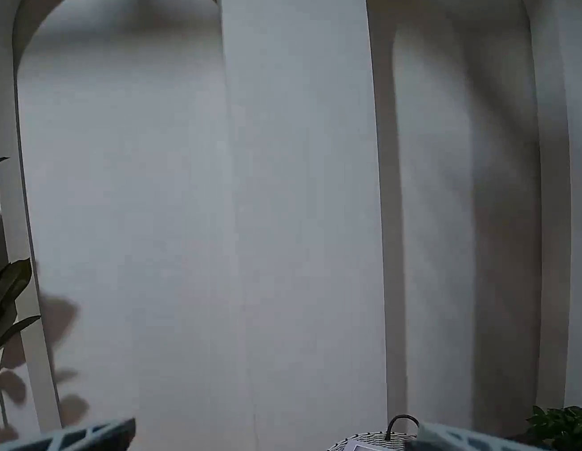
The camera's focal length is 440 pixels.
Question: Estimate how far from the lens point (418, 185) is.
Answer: 1.77 meters.

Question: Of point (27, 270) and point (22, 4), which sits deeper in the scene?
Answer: Point (22, 4).

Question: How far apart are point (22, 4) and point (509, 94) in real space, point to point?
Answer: 1.95 meters.

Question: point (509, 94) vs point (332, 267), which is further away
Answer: Point (509, 94).

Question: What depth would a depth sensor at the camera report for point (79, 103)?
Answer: 1.59 meters.

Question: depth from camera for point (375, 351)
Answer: 1.55 meters.

